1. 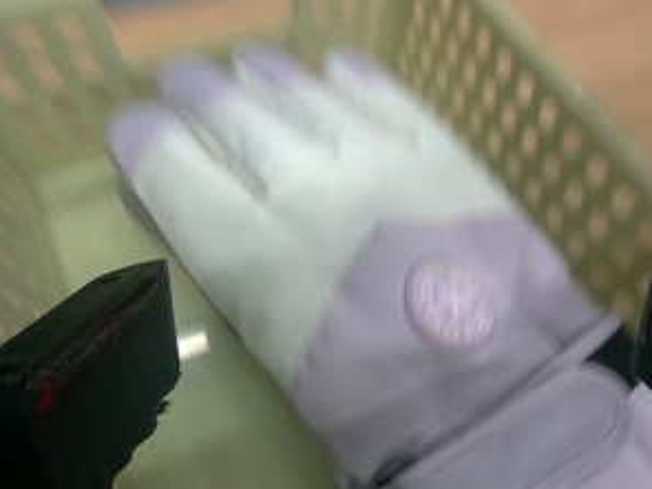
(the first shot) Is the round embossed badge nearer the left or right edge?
right
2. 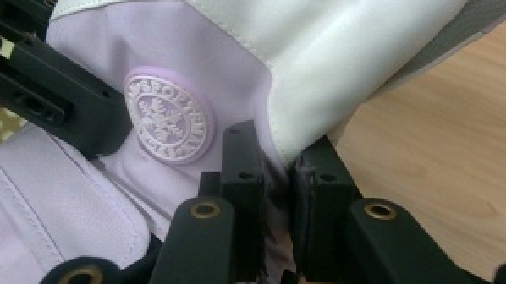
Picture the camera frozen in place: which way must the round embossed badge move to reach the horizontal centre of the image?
right
